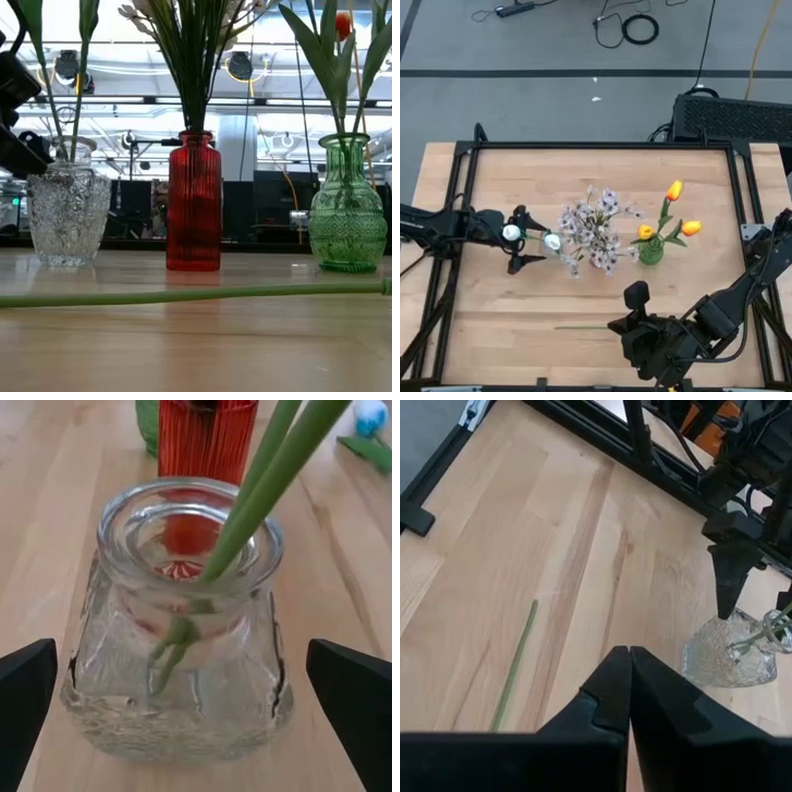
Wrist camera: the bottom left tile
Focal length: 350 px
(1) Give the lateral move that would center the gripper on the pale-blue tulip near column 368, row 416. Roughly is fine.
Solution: 21 cm right
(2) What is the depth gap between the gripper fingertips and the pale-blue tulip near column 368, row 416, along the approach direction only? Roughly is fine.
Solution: About 31 cm
